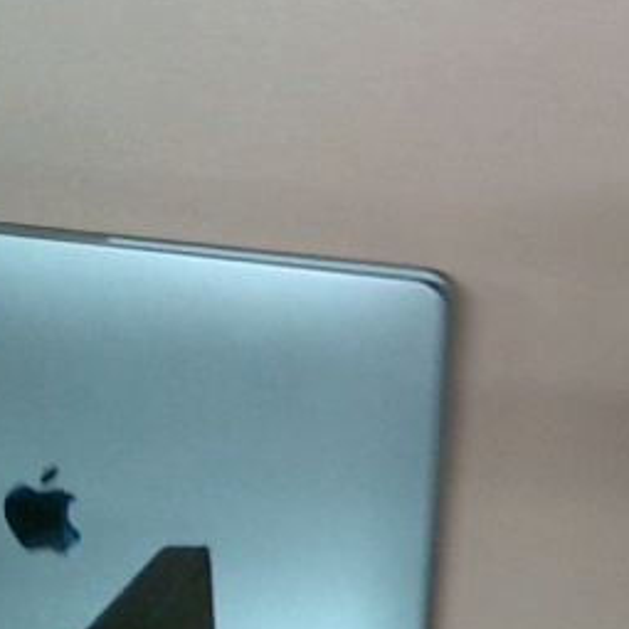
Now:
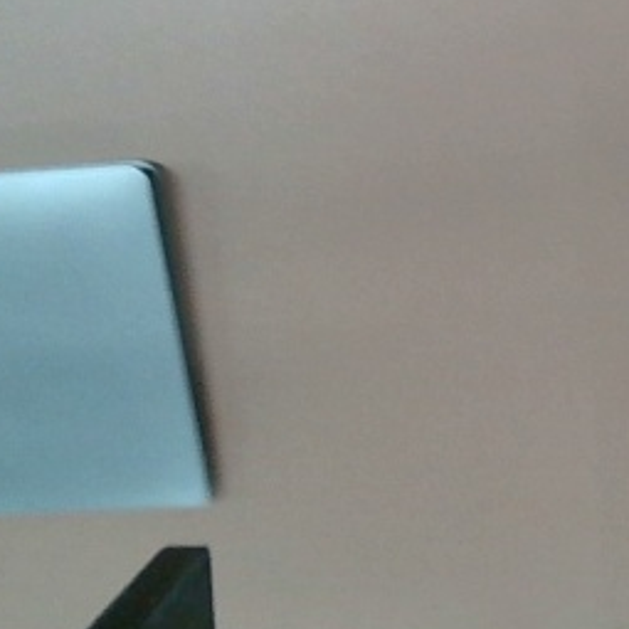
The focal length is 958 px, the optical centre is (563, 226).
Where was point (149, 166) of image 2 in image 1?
[438, 279]
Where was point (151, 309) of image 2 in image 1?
[394, 488]
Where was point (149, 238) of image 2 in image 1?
[415, 384]
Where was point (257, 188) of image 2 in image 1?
[594, 335]
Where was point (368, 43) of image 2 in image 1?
out of view
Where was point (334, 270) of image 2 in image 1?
out of view
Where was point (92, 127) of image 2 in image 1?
[357, 202]
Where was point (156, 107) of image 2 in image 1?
[465, 189]
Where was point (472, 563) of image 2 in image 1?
out of view
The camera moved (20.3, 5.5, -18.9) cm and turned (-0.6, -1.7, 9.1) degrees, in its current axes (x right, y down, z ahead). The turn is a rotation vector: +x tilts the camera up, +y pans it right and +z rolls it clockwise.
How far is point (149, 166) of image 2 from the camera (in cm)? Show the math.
Same point in image 1: (438, 279)
Lens distortion: small
Without the rotation = (438, 279) rotated by (0.6, 1.7, -9.1) degrees = (476, 286)
Parallax in x = 476 - 149 = 327 px
Pixels from centre = 476 - 563 = -87 px
Depth = (focal length * move right - pixels from centre * move ahead) / parallax = (958 * 20.3 - (-87) * (-18.9)) / 327 = (19447.4 - 1644.3) / 327 = 17803.1 / 327 = 54.4 cm
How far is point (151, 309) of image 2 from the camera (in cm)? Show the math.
Same point in image 1: (394, 488)
Lens distortion: small
Without the rotation = (394, 488) rotated by (0.6, 1.7, -9.1) degrees = (466, 497)
Parallax in x = 466 - 151 = 315 px
Pixels from centre = 466 - 563 = -97 px
Depth = (focal length * move right - pixels from centre * move ahead) / parallax = (958 * 20.3 - (-97) * (-18.9)) / 315 = (19447.4 - 1833.3) / 315 = 17614.1 / 315 = 55.9 cm
